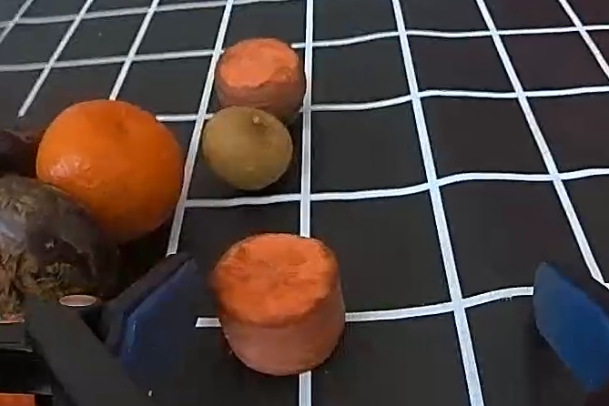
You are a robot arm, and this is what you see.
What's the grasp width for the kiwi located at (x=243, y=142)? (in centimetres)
~2.7 centimetres.
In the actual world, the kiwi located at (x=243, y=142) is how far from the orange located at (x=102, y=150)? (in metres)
~0.042 metres.
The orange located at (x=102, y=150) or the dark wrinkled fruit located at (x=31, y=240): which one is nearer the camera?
The dark wrinkled fruit.
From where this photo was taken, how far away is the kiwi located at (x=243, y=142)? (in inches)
~7.7 inches.
